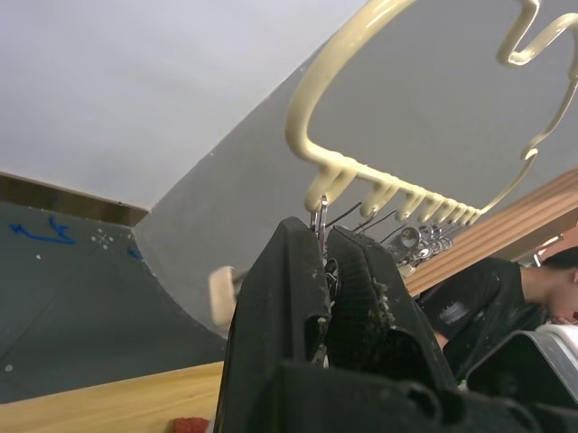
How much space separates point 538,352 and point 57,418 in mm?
282

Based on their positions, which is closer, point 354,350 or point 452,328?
point 354,350

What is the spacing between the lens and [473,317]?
89.1cm

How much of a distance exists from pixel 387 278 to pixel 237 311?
1.19 inches

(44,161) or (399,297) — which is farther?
(44,161)

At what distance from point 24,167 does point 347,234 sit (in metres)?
0.985

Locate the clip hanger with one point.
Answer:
[361, 171]

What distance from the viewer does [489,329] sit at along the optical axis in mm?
878

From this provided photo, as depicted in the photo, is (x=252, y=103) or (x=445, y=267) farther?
(x=252, y=103)

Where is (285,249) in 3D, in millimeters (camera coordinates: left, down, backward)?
(0, 7, -74)

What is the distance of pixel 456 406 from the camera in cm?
5.1

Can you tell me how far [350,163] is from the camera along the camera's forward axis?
9.0cm

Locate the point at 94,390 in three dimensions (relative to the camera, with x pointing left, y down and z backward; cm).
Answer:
(14.5, 13.0, -26.7)

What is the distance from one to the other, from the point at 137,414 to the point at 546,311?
96.0 cm

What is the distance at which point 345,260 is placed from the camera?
0.079 m

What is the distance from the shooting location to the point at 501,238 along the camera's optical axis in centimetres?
46.5

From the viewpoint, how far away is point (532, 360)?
133 millimetres

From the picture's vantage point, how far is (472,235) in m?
0.480
